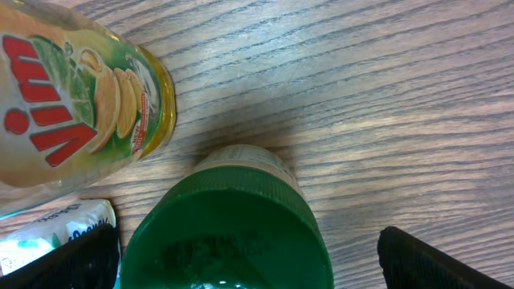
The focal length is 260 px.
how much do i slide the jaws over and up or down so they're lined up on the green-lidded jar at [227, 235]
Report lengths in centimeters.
0.8 to the left; 1.5 up
